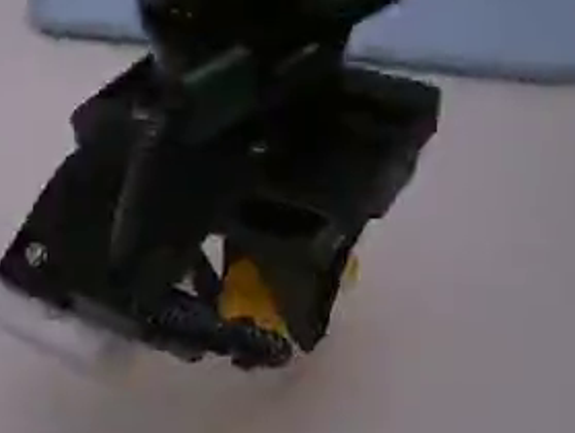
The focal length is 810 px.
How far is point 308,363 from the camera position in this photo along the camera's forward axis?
34.4 centimetres

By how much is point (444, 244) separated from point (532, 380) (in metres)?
0.088

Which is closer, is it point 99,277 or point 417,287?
point 99,277

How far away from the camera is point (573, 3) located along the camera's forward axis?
605mm

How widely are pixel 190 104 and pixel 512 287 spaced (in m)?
0.238

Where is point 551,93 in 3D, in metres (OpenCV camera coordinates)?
(0.162, -0.075, 0.523)

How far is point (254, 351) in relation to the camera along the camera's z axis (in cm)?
26.0

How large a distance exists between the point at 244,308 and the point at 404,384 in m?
0.101

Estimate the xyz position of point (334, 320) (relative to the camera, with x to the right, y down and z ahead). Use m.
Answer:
(0.021, 0.047, 0.365)

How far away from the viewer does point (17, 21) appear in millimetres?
558

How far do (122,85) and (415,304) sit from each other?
0.187 metres

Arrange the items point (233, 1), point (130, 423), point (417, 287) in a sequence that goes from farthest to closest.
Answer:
1. point (417, 287)
2. point (130, 423)
3. point (233, 1)

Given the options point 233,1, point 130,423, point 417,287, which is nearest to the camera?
point 233,1

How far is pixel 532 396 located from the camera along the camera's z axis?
0.341 meters

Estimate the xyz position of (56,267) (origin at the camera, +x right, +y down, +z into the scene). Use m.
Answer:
(-0.061, 0.013, 0.207)

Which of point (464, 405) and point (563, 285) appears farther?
point (563, 285)

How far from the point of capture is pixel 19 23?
556mm

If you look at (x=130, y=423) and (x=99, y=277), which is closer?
(x=99, y=277)

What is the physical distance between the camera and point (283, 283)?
25.2cm

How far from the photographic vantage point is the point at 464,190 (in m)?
0.443

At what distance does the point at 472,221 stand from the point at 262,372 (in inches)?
5.86

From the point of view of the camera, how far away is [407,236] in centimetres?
41.3

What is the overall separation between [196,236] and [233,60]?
46mm
